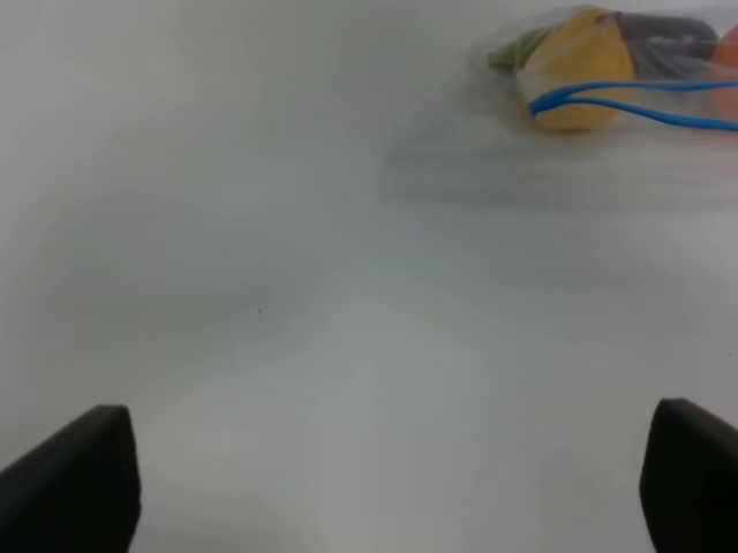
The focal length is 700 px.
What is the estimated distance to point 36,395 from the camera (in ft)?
1.074

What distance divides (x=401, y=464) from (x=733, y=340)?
0.578 feet

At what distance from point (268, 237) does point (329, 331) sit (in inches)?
2.87

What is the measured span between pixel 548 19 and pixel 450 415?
342mm

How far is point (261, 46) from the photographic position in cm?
50.7

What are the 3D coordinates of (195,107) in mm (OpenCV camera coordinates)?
(-113, -108, 463)

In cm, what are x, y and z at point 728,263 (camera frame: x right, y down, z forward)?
(19.2, -0.5, 37.7)

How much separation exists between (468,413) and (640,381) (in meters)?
0.083

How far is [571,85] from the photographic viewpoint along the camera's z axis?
1.386 ft

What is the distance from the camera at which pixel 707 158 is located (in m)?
0.429

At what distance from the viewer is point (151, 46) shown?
1.661ft

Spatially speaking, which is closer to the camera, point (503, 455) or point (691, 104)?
point (503, 455)

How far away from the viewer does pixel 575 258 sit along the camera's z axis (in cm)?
37.9

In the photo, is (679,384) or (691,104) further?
(691,104)

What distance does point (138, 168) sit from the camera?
16.78 inches

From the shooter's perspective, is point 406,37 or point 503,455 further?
point 406,37

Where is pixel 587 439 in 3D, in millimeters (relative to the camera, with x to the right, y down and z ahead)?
(97, 74, 313)

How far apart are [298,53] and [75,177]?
178 millimetres

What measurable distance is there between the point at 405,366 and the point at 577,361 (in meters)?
0.083

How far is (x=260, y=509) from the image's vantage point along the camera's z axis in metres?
0.293

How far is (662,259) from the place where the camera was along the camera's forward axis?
378 mm
